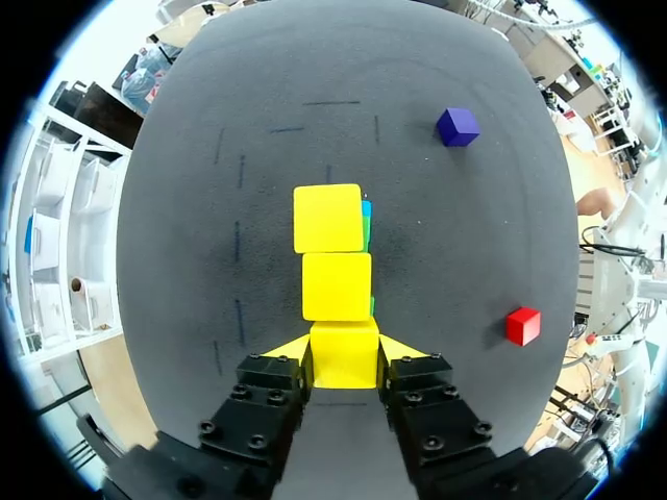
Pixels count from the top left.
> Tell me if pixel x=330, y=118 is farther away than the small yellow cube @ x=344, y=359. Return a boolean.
True
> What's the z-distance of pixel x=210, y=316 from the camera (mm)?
180
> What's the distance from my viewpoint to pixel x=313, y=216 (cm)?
9.5
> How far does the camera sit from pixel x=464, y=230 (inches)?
7.3
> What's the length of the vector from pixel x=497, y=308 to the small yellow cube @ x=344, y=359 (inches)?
7.4
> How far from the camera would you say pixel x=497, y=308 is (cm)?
18.5
